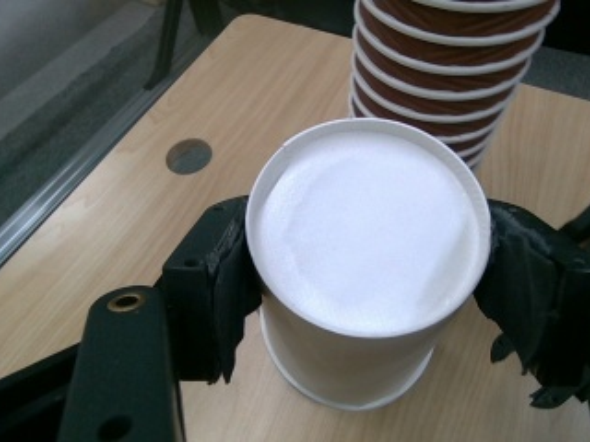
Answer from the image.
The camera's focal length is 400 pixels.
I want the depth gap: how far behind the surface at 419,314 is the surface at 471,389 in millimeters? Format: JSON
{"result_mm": 209}
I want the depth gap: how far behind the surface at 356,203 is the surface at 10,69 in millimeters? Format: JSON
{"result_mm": 1506}
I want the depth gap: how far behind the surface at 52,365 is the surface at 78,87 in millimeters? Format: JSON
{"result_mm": 1448}
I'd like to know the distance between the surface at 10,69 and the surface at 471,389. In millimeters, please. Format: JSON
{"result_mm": 1925}
